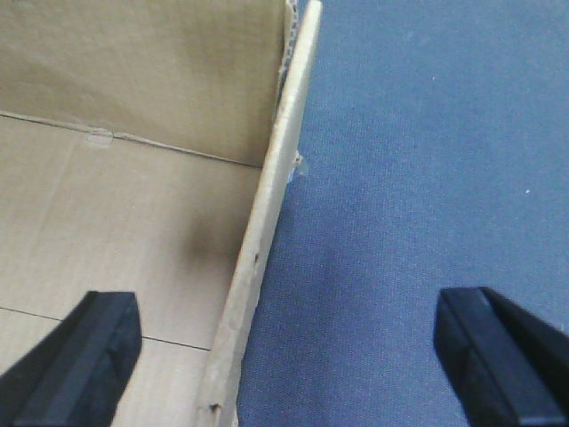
Along the viewing direction, how far away is the spot at pixel (x=18, y=22)? Use mm. Tell me briefly.
The z-distance from the camera to the spot at pixel (x=18, y=22) is 232 mm.
Along the viewing direction, how far away is the spot at pixel (x=358, y=253)? Use mm. Tell me briefly.
The z-distance from the camera to the spot at pixel (x=358, y=253) is 358 mm.
Along the viewing direction, how far away is the spot at pixel (x=268, y=204)? Use mm. Tell me briefly.
The z-distance from the camera to the spot at pixel (x=268, y=204) is 136 mm.
Along the viewing direction, how far away is the spot at pixel (x=356, y=117)? Use mm. Tell me briefly.
The z-distance from the camera to the spot at pixel (x=356, y=117) is 401 mm.
Along the viewing direction, how far away is the spot at pixel (x=116, y=376)? Use mm. Tell me briefly.
The z-distance from the camera to the spot at pixel (x=116, y=376) is 94 mm.
Along the viewing direction, how far away is the spot at pixel (x=164, y=52)? Use mm. Tell me briefly.
The z-distance from the camera to the spot at pixel (x=164, y=52) is 255 mm.
How much distance separates the camera from the spot at pixel (x=136, y=291)? Use mm. Tell me briefly.
Along the camera's viewing axis, the spot at pixel (x=136, y=291) is 325 mm out.
